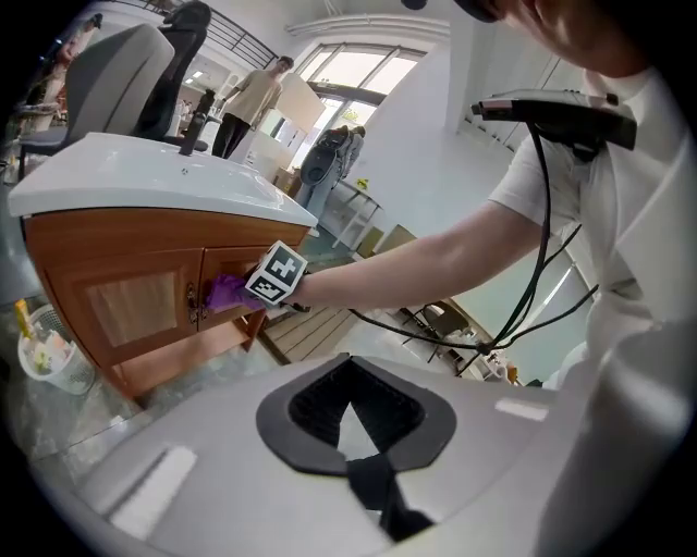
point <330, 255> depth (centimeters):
205
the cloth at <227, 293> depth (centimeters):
34
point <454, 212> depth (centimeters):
217
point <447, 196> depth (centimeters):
216
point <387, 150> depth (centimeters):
229
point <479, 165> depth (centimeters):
186
